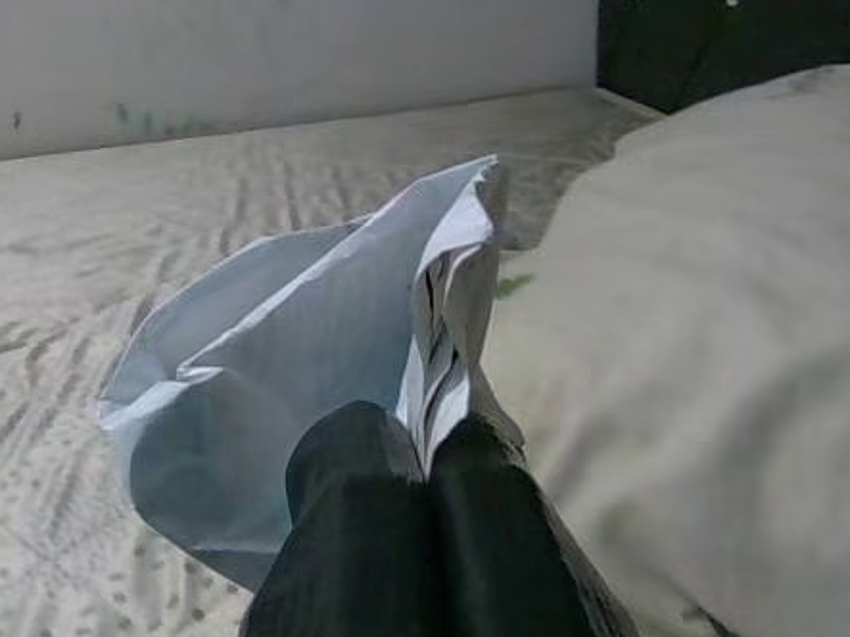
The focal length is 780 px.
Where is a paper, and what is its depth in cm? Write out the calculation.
Pixel: (365, 309)
Opposite edges: (127, 484), (494, 282)
Size in pixels = √((494 − 127)² + (484 − 282)²) = 419 px
Physical size ≈ 6.2 cm
Distance = focal length × physical size / size in pixels = 780 × 6.2 / 419 = 11.5 cm
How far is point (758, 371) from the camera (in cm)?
26.6
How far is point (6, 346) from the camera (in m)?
0.681
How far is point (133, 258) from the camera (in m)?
0.838
